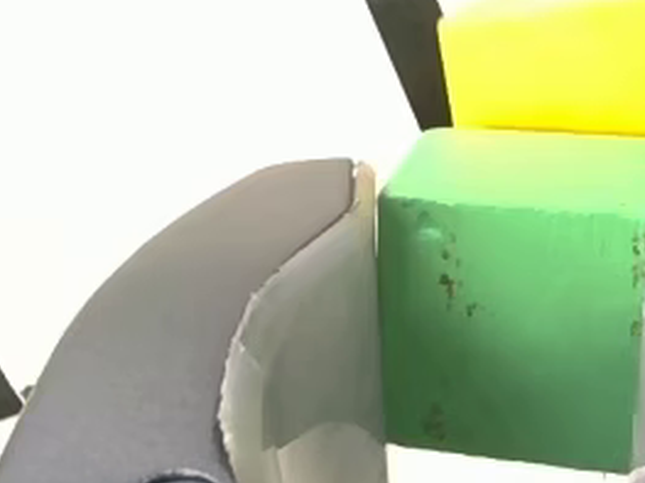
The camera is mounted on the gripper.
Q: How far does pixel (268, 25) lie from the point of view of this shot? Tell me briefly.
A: Depth: 10.5in.
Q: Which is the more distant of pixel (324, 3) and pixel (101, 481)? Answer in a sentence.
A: My answer is pixel (324, 3).
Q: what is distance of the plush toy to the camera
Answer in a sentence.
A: I don't see the plush toy anywhere in the frame.
